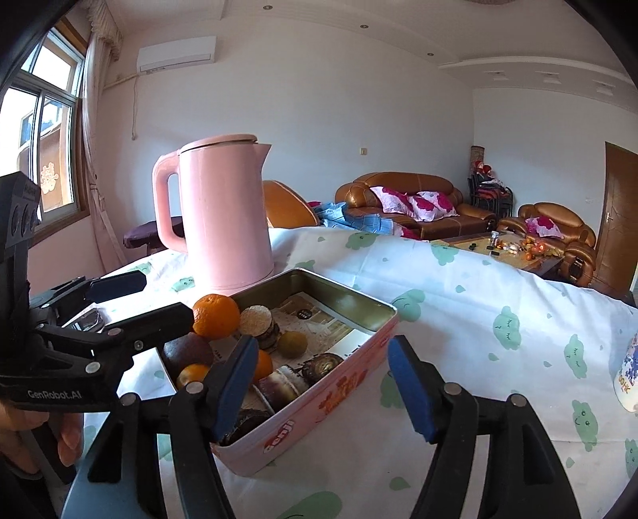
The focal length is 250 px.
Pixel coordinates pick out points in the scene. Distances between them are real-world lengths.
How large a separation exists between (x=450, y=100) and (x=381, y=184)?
236.4 cm

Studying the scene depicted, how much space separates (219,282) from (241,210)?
0.11m

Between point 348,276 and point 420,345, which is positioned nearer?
point 420,345

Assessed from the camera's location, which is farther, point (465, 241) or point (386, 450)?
point (465, 241)

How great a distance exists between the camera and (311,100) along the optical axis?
216.3 cm

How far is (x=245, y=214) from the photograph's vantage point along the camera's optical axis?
319 mm

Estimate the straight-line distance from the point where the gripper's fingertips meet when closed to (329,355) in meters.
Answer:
0.08

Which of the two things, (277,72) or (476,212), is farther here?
(476,212)

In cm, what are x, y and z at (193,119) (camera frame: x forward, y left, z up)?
(175.4, 122.8, 148.5)

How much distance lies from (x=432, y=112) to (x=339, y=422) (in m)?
4.03

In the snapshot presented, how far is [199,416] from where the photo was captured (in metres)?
0.06

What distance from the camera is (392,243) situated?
368 mm

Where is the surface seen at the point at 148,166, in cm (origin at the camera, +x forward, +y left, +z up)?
(172.7, 164.6, 103.4)

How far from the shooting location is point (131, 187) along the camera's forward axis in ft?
5.61

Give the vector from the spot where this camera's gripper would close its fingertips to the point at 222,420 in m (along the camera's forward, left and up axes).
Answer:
(-0.063, 0.034, -0.012)

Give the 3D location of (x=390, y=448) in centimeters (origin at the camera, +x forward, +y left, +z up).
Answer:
(14.2, -5.0, -12.7)

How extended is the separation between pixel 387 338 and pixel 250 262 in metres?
0.22

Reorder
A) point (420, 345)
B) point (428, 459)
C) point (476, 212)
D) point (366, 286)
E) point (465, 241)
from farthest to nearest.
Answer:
point (476, 212) > point (465, 241) > point (366, 286) > point (420, 345) > point (428, 459)

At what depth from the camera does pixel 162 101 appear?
1517 millimetres

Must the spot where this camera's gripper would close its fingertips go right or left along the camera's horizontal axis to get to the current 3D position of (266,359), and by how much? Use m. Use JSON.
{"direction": "left", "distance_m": 0.047}

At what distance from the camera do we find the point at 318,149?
2.43 meters

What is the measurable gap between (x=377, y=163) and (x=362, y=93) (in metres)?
0.94

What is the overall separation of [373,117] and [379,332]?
3.10 meters

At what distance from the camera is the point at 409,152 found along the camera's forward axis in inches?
114.34

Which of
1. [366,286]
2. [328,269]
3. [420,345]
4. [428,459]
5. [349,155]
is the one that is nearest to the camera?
[428,459]

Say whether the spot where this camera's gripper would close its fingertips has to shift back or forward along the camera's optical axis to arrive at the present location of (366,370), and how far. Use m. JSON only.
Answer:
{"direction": "forward", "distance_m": 0.072}

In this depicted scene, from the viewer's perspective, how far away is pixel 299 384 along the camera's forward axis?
0.16 meters
